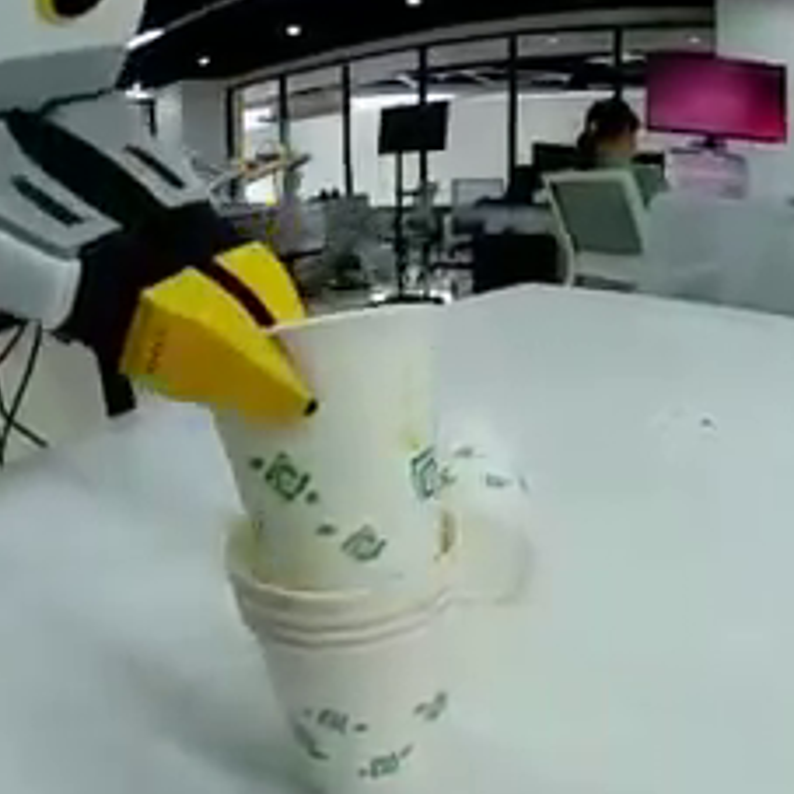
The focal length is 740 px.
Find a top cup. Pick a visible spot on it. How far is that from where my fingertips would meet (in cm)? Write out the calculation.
Where the fingertips would meet: at (551, 793), depth ≈ 12.8 cm
Top cup: at (337, 484), depth ≈ 18.2 cm
Forward = object depth − fingertip depth = 18.2 − 12.8 = 5.4 cm
Right of the fingertips ≈ -4.9 cm
Down from the fingertips ≈ -5.7 cm
Total distance = √(forward² + right² + down²) = √(5.4² + (-4.9)² + (-5.7)²) = 9.3 cm
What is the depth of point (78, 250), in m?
0.15
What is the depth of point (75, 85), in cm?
16.9
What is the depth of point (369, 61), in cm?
462.8
